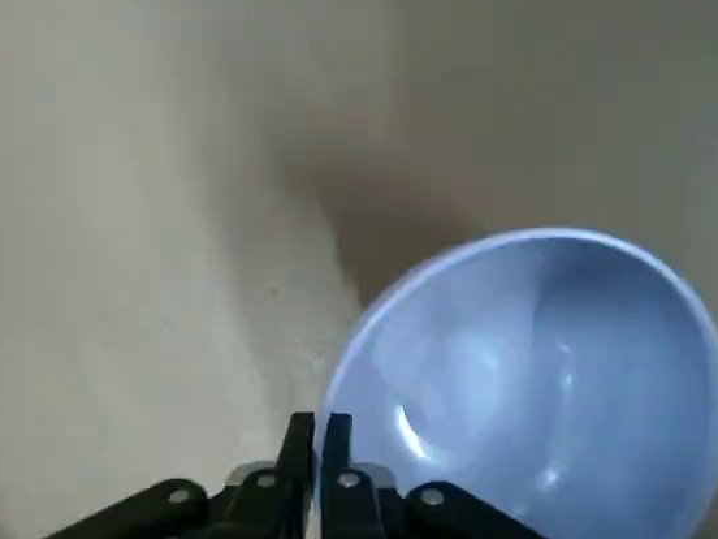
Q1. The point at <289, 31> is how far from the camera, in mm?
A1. 184 millimetres

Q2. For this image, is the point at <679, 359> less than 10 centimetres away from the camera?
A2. no

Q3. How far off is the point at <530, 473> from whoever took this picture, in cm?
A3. 18.5 centimetres

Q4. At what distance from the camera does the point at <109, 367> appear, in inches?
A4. 9.1 inches

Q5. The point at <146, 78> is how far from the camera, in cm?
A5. 19.1 centimetres

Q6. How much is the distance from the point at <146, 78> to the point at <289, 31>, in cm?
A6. 5.8 centimetres

